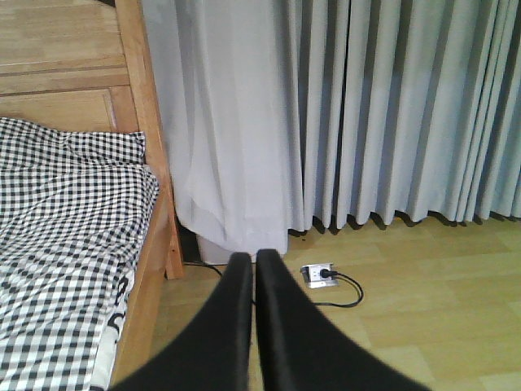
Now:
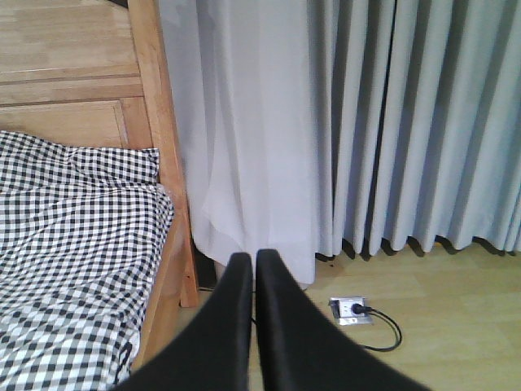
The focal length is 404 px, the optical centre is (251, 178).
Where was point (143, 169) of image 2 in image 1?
[131, 151]
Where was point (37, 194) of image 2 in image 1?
[38, 170]
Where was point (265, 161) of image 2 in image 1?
[240, 143]
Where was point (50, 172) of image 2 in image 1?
[48, 152]
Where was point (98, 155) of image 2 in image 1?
[90, 138]
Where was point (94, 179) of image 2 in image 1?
[87, 159]
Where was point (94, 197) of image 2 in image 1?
[88, 173]
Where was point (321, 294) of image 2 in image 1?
[294, 264]
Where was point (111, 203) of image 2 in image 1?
[103, 177]
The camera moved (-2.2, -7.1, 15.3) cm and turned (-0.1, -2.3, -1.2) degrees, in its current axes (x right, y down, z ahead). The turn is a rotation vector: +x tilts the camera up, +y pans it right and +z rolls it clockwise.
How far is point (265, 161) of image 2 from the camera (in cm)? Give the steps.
Same point in image 1: (240, 143)
Lens distortion: small
With the camera's turn undone = (240, 143) rotated by (0.1, 2.3, 1.2) degrees = (257, 142)
Parallax in y = 142 - 161 = -19 px
Pixels from centre = 142 - 178 = -36 px
Depth = (focal length · move down - pixels from centre · move ahead) / parallax = (404 · (-7.1) - (-36) · 15.3) / (-19) = (-2868.4 - (-550.8)) / (-19) = -2317.6 / (-19) = 122.0 cm
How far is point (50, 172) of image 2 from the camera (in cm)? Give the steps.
Same point in image 1: (48, 152)
Lens distortion: small
With the camera's turn undone = (48, 152) rotated by (0.1, 2.3, 1.2) degrees = (68, 148)
Parallax in y = 148 - 172 = -24 px
Pixels from centre = 148 - 178 = -30 px
Depth = (focal length · move down - pixels from centre · move ahead) / parallax = (404 · (-7.1) - (-30) · 15.3) / (-24) = (-2868.4 - (-459)) / (-24) = -2409.4 / (-24) = 100.4 cm
